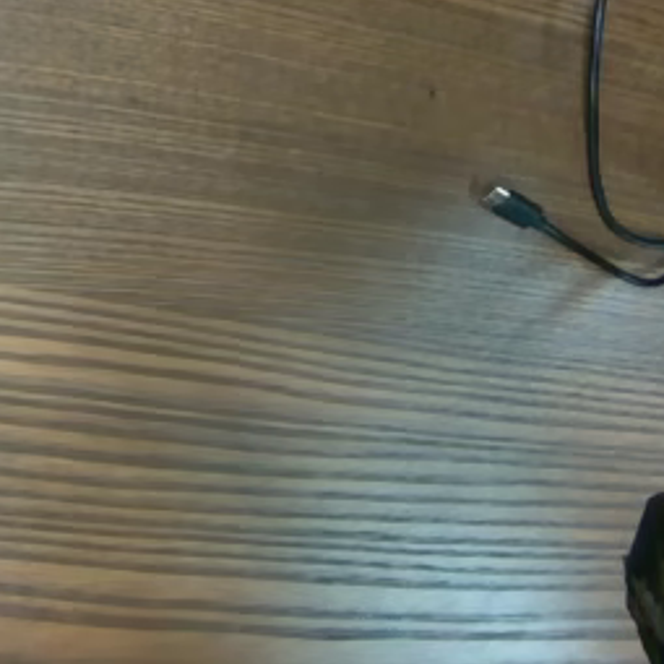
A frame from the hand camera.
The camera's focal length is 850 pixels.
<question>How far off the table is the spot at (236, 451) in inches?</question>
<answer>0.0</answer>
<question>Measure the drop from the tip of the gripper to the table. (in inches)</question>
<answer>7.1</answer>
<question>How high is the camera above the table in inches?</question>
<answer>10.4</answer>
